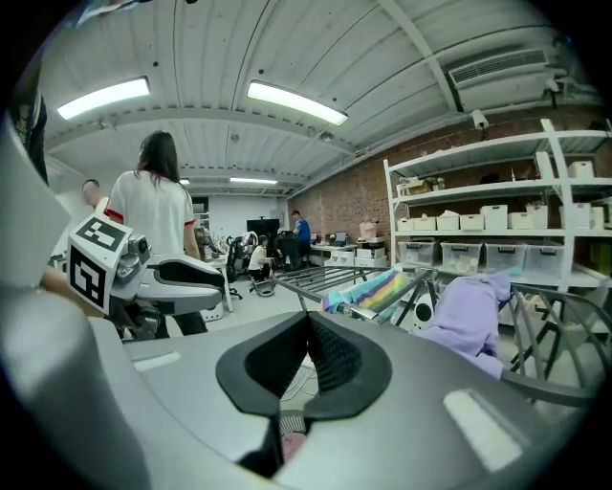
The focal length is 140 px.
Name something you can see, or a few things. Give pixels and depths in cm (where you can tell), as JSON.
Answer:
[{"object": "lilac garment", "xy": [472, 322]}, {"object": "striped cloth", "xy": [368, 291], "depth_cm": 44.9}]

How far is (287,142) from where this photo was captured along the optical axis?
2.478m

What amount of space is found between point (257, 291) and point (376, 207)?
2.738 metres

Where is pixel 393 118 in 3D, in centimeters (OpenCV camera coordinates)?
(137.7, -198.9, 170.5)

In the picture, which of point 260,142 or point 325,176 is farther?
point 325,176

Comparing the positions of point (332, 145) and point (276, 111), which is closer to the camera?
point (276, 111)

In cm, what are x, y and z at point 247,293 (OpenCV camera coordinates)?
(-117.0, 99.7, 258.7)

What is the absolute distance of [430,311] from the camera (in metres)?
1.021

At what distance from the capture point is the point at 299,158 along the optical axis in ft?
10.464

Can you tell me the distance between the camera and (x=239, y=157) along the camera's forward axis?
2.810m

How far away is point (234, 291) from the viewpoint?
255.2 cm

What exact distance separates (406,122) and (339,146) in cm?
128.2

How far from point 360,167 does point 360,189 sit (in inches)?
18.46

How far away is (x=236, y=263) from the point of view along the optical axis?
91.67 inches

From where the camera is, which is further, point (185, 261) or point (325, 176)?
point (325, 176)

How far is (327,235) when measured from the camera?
3838 millimetres

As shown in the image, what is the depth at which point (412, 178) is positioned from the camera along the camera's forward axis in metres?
1.375

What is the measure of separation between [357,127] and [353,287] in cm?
278.7
